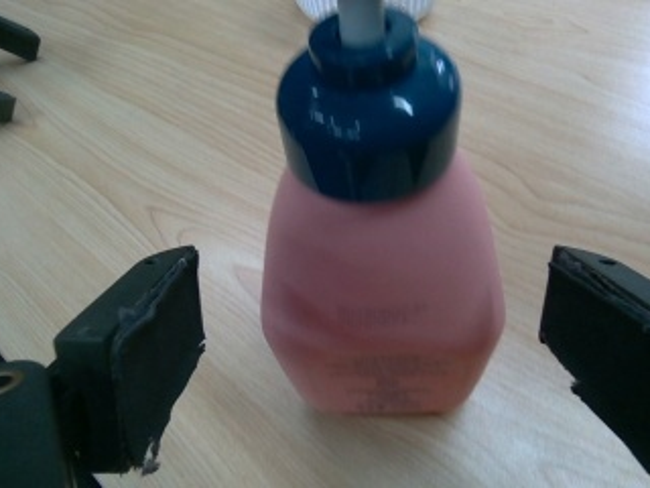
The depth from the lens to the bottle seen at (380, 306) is 10 centimeters.
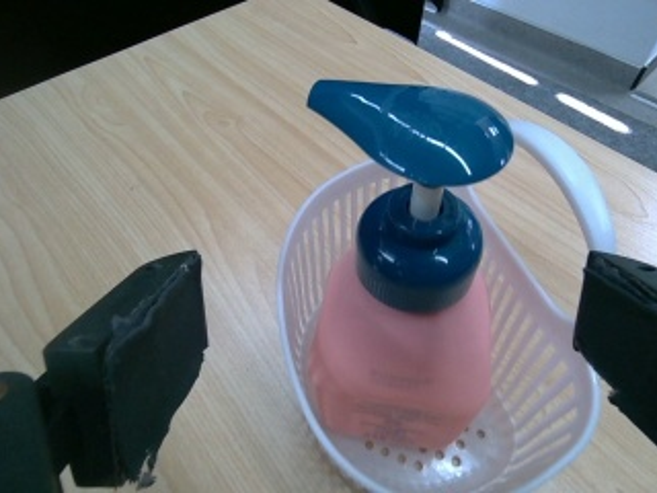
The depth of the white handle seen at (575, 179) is 12 centimeters.
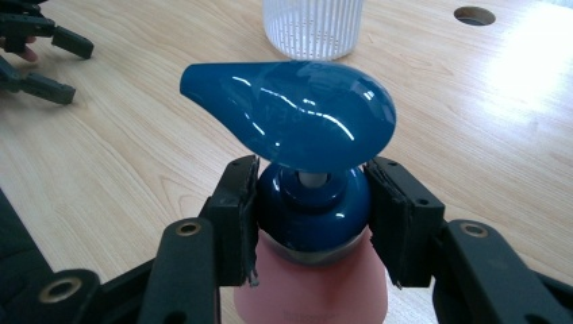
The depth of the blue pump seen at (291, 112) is 6 centimeters.
